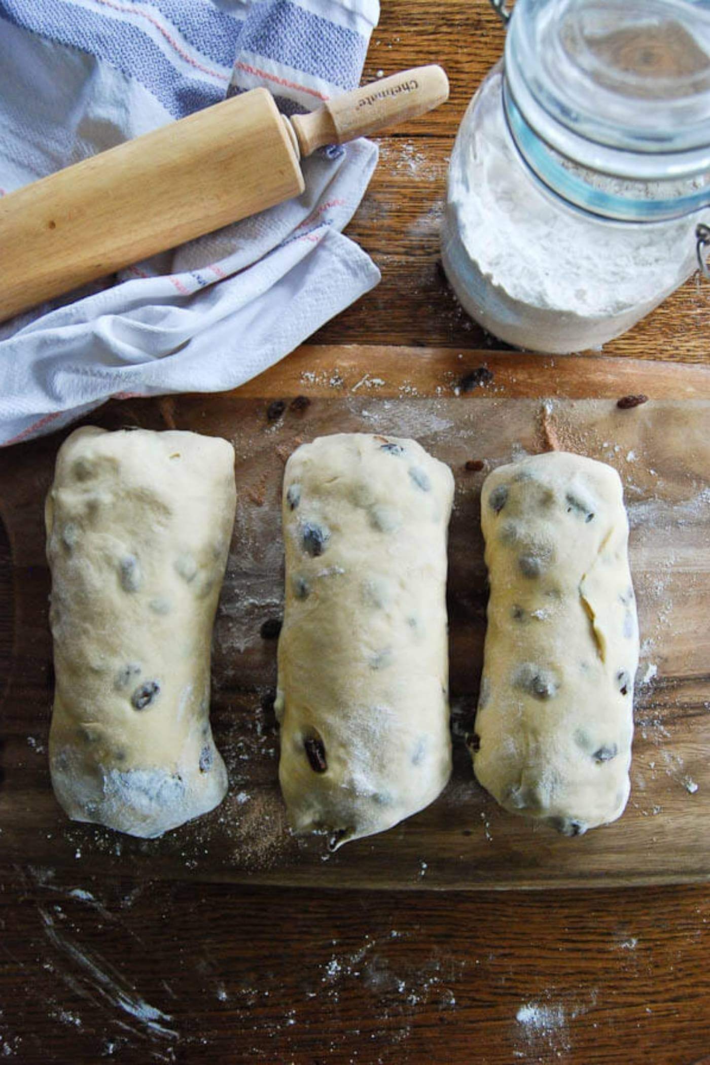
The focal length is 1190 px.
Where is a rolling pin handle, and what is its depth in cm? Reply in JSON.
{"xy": [371, 108], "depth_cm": 63.9}
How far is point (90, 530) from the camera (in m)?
0.619
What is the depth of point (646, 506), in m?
0.689
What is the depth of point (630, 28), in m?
0.581
